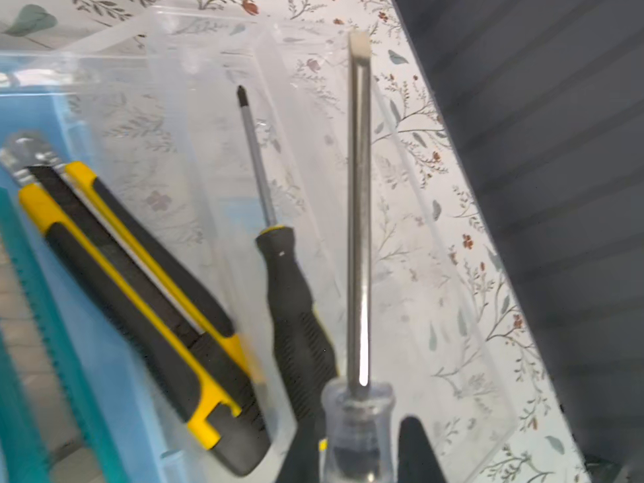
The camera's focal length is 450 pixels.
Taking depth into account, the black screwdriver seen at column 300, row 343 and the yellow-and-black utility knife seen at column 160, row 307 are 63 millimeters apart.
The real-world length of the yellow-and-black utility knife seen at column 160, row 307 comes to approximately 162 millimeters.
From the viewpoint of this photo, the yellow-and-black utility knife seen at column 160, row 307 is 188 millimeters away.
